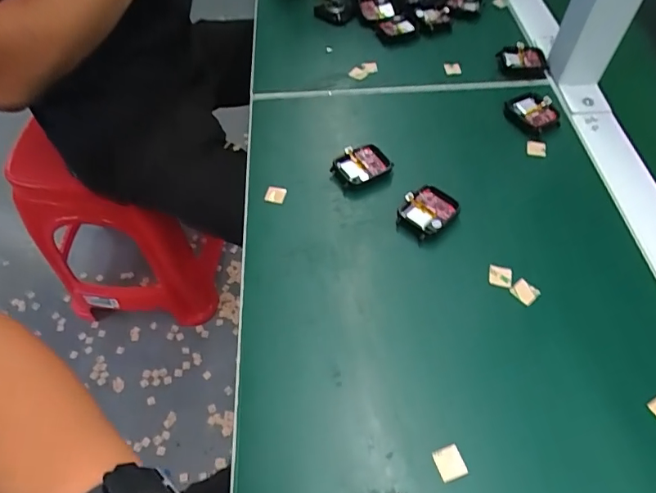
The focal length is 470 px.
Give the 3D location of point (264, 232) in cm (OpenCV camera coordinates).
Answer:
(-5.0, -1.1, 36.9)

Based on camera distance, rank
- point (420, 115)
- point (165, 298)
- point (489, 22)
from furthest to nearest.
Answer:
point (165, 298), point (489, 22), point (420, 115)

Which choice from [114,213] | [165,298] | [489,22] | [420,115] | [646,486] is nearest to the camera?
[646,486]

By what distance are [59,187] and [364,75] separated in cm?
57.4

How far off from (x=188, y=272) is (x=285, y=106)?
71.5cm

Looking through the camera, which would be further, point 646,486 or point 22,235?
point 22,235

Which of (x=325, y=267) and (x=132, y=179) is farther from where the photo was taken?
(x=132, y=179)

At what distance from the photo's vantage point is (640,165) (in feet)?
1.34

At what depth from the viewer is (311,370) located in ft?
0.99

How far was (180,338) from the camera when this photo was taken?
1.08 meters

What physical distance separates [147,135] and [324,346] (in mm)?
474

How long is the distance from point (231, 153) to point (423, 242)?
444mm

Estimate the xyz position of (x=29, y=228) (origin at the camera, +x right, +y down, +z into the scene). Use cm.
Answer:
(-56.6, -3.5, 89.6)

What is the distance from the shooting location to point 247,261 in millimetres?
359

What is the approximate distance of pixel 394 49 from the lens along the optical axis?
512mm

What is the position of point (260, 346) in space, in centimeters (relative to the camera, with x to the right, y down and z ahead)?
(-4.5, 6.7, 31.5)

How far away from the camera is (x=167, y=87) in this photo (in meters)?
0.79

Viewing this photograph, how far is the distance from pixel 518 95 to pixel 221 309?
2.817 feet

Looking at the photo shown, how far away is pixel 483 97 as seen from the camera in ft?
1.51

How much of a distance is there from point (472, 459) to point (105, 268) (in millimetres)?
1168

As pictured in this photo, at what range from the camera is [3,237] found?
1.46 metres

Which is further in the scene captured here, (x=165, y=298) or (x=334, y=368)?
(x=165, y=298)

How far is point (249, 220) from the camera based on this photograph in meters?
0.38
